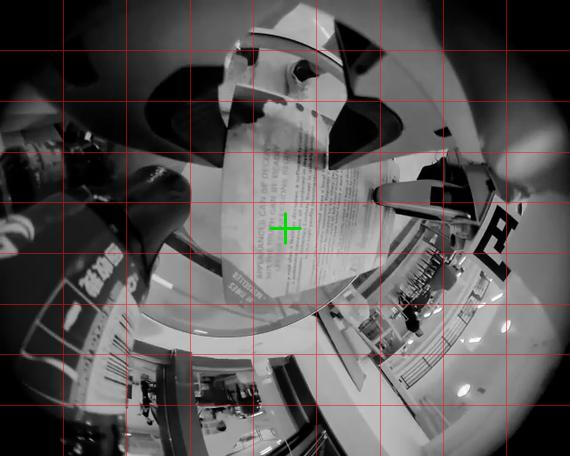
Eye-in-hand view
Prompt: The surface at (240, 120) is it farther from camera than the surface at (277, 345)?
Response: nope

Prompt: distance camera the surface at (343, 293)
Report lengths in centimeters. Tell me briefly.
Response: Somewhere near 117.3 centimetres.

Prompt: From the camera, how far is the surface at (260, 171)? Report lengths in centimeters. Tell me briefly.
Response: Estimated at 7.6 centimetres.

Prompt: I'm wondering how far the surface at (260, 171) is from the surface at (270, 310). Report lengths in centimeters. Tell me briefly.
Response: Looks like 44.2 centimetres.

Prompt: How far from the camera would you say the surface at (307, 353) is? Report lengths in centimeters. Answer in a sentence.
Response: The surface at (307, 353) sits about 84.8 centimetres away.

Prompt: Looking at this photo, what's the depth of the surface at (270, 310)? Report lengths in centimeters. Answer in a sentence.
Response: The camera is 40.3 centimetres from the surface at (270, 310).

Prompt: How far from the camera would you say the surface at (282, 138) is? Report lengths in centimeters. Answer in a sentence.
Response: The camera is 7.6 centimetres from the surface at (282, 138).

